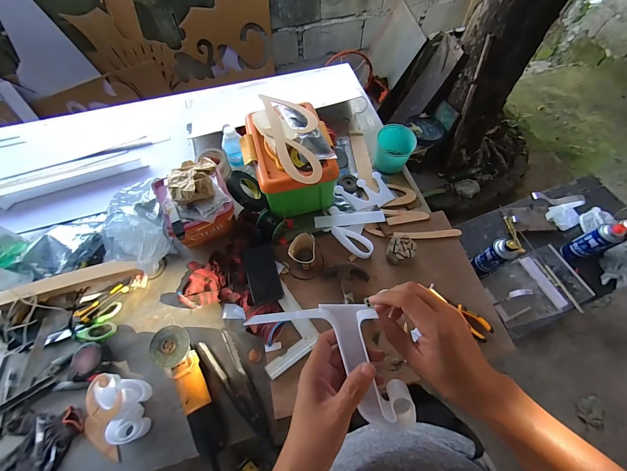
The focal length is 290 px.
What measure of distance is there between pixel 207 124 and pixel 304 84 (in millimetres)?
418

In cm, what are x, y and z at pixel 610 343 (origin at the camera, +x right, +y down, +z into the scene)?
(155.3, 56.5, 149.6)

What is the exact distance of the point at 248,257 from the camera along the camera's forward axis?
2.586 ft

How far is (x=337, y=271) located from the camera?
2.502ft

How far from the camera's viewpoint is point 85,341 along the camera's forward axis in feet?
2.314

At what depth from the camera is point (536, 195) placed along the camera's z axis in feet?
3.087

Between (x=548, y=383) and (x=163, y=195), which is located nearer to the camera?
(x=163, y=195)

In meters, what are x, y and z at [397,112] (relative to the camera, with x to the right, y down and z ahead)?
(0.525, -0.775, 1.800)

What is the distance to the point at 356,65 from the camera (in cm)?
160.3

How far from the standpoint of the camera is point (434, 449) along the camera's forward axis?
370 millimetres

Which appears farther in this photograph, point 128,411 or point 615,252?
point 615,252

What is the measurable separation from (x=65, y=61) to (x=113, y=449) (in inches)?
73.17

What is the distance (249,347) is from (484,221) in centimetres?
92.6

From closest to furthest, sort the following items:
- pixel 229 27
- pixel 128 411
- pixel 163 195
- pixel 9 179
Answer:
pixel 128 411 < pixel 163 195 < pixel 9 179 < pixel 229 27

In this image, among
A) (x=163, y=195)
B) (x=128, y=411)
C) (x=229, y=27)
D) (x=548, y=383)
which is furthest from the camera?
(x=229, y=27)

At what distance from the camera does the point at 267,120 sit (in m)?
0.784

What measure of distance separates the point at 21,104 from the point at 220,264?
1.761m

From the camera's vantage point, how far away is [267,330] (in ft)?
2.325

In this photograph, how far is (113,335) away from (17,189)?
2.131 ft

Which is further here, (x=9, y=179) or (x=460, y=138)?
(x=460, y=138)

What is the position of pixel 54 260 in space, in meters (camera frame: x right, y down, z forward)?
(-0.732, 0.071, 0.809)

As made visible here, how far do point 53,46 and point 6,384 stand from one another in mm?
1635

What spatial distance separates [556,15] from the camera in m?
1.205
